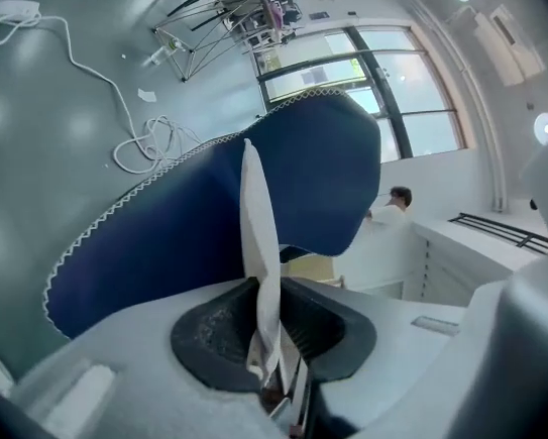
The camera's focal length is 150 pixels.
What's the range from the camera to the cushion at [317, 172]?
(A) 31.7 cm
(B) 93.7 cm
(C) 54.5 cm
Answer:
(A)
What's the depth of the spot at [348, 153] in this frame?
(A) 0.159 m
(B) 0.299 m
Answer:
(B)
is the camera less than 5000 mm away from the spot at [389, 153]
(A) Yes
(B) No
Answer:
(A)
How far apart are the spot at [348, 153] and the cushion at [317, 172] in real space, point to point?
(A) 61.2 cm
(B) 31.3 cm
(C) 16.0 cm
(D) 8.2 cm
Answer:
(D)
